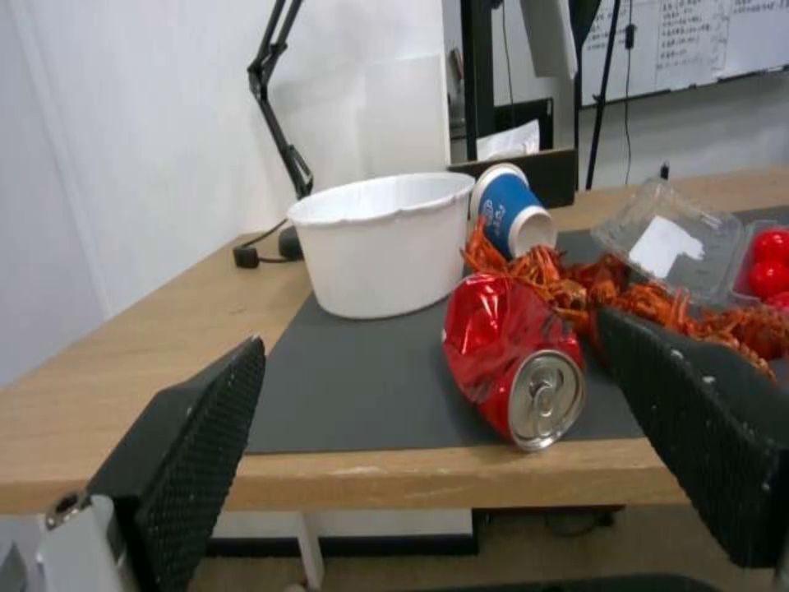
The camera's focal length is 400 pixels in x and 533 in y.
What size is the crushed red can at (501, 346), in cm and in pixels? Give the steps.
Physical size ≈ 12.4 cm
Edges: (451, 296), (575, 419)
Size in the image = sqrt((575 - 451)^2 + (419 - 296)^2) = 175 px
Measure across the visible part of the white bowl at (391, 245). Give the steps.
Physical size ≈ 17.6 cm
Edges: (306, 261), (464, 232)
Size in the image = sqrt((464 - 306)^2 + (261 - 232)^2) = 161 px
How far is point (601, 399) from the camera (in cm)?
27.7
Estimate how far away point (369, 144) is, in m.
0.803
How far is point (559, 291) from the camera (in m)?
0.358
